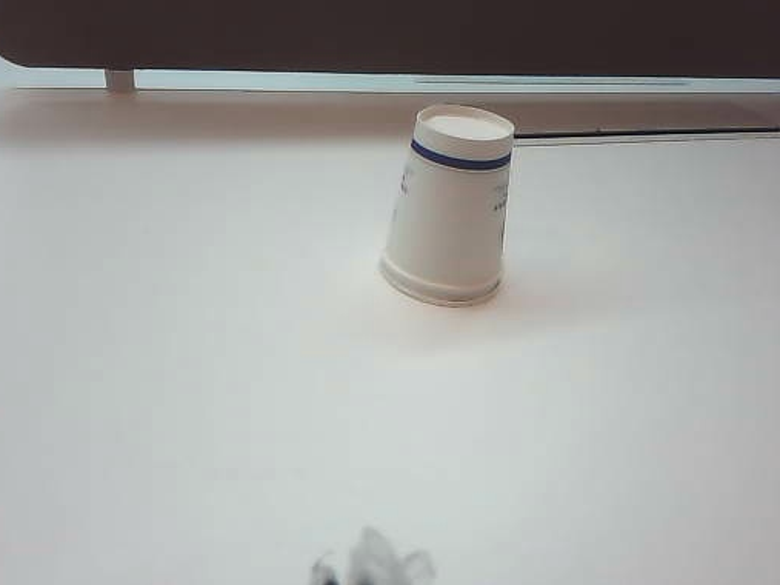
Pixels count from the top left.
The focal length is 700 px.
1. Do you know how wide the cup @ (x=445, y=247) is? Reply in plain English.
For the cup @ (x=445, y=247), the width is 6.0 centimeters.
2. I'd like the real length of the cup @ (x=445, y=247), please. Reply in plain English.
A ruler laid along the cup @ (x=445, y=247) would read about 11.1 centimeters.
